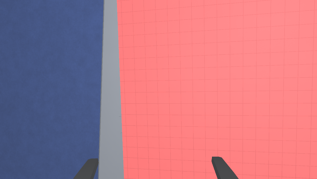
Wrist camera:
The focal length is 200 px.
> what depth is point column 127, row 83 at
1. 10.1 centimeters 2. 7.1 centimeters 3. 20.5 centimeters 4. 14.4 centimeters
3
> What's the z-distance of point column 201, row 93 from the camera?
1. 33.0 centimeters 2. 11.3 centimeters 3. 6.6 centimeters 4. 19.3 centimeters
4
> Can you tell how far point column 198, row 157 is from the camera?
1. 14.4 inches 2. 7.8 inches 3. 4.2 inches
2
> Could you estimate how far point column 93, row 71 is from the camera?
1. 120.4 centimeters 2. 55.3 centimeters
1
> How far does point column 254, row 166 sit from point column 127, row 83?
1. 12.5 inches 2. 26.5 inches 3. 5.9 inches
3
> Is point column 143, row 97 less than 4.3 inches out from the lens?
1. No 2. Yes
1
